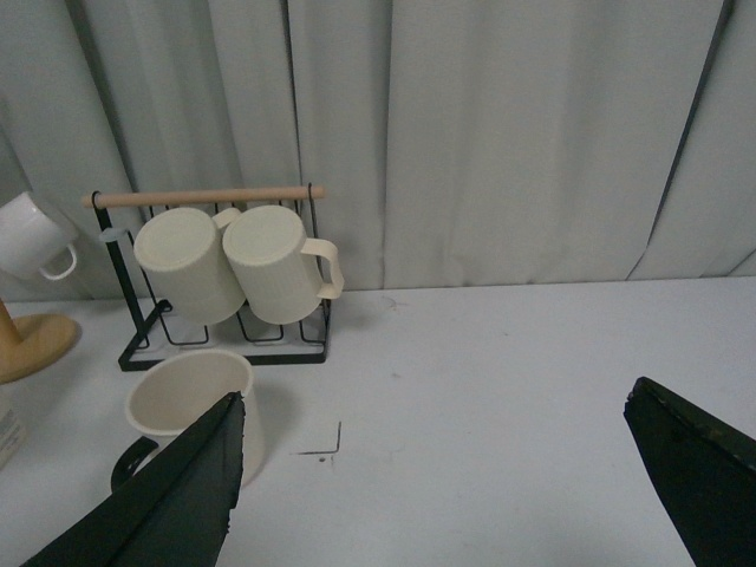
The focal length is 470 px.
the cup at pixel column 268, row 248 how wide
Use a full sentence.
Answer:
The true width of the cup at pixel column 268, row 248 is 8.6 cm.
